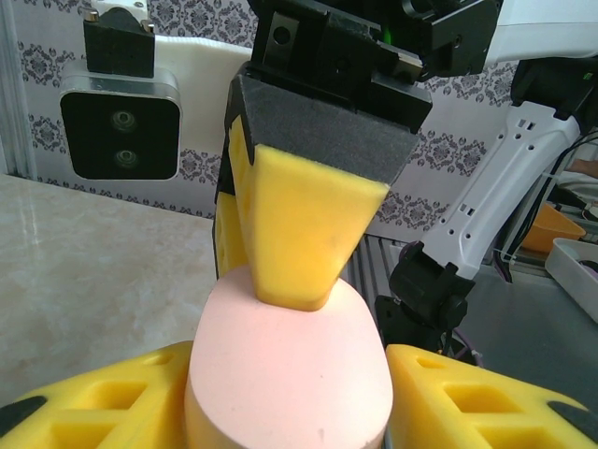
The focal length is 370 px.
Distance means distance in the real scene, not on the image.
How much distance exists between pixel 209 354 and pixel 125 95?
0.105 metres

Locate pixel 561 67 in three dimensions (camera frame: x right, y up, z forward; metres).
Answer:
(0.266, 0.158, 0.360)

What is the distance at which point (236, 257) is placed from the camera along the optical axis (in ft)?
0.412

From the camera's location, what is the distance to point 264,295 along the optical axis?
0.081m

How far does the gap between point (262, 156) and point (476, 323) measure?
607 millimetres

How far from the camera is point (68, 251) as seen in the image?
55.0cm

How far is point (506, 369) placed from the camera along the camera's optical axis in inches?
19.90

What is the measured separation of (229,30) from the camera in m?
0.628

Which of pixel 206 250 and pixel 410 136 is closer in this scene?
pixel 410 136

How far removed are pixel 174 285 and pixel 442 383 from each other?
0.504m

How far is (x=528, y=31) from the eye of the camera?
0.267 meters

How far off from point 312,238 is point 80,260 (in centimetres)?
55.2

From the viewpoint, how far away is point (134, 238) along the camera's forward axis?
2.000ft

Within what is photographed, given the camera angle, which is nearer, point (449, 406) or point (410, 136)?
point (449, 406)

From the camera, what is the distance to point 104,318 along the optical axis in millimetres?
450

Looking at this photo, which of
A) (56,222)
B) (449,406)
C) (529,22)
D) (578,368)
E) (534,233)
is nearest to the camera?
(449,406)

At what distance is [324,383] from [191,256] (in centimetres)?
56.1

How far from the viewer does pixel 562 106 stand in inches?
14.14

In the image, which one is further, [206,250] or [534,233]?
[534,233]

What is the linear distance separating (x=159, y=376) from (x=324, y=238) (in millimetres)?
45

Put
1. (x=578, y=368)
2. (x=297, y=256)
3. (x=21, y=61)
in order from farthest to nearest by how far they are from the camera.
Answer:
(x=21, y=61), (x=578, y=368), (x=297, y=256)

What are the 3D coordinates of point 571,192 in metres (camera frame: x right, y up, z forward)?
(0.953, 0.121, 1.243)

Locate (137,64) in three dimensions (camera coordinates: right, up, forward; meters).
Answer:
(-0.057, 0.060, 0.133)
